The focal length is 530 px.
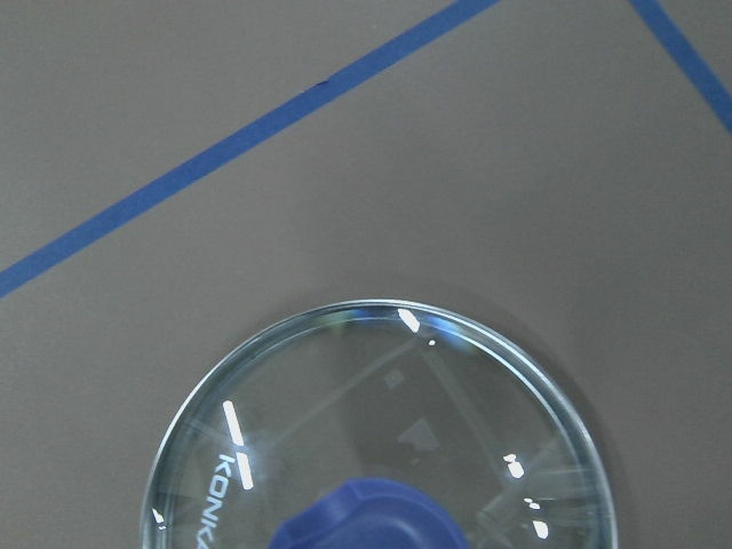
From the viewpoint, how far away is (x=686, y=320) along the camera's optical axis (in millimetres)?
211

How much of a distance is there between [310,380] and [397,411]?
0.037 m

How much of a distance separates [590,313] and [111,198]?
0.207 meters

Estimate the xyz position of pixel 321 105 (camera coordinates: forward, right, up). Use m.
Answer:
(0.231, -0.019, 0.074)

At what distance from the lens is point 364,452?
21.1cm

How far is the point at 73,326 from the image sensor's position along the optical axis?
22.4cm

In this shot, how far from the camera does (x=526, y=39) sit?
0.754ft

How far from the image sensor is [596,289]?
21.4 cm

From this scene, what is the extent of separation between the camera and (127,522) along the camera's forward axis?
213 mm

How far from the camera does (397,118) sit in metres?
0.228

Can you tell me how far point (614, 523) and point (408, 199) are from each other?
14.9cm

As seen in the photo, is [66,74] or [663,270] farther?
[66,74]

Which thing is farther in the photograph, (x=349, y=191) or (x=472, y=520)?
(x=349, y=191)

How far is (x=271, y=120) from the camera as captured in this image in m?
0.231

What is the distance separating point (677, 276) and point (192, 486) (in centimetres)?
21.1

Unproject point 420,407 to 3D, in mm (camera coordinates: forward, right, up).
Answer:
(212, 22, -52)

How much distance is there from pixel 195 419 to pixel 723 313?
0.705 feet

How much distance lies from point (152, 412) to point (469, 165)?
0.167 m

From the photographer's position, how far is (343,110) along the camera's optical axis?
23.0 centimetres

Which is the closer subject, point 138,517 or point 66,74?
point 138,517

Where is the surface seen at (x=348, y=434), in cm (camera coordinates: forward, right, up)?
(21.2, -0.7, -6.3)
